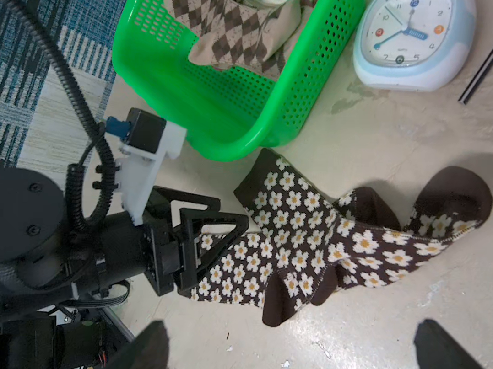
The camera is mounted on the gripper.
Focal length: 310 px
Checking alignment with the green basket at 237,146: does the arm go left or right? Left.
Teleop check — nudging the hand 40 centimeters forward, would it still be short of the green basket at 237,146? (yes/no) No.
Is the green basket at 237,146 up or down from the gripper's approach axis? Down.
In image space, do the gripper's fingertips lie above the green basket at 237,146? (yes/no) No.
